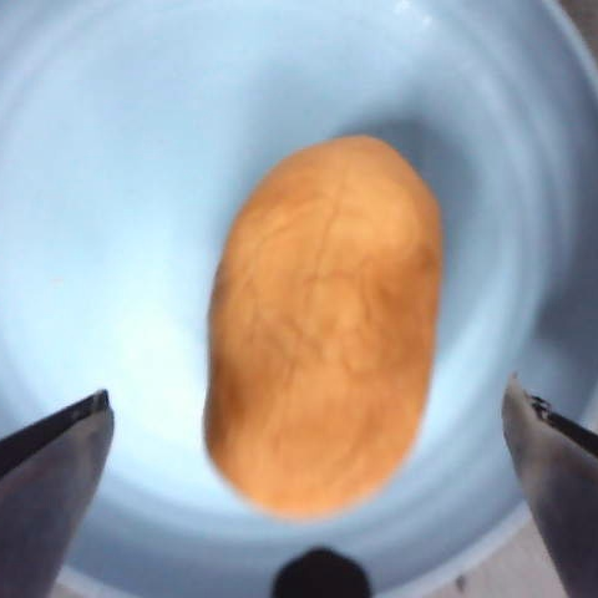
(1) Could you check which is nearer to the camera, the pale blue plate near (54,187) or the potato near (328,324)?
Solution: The potato.
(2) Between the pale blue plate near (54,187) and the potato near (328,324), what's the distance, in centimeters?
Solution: About 10.1 cm.
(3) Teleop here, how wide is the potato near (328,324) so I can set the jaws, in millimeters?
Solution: About 50 mm.
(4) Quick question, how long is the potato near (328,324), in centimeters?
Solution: About 8.2 cm.
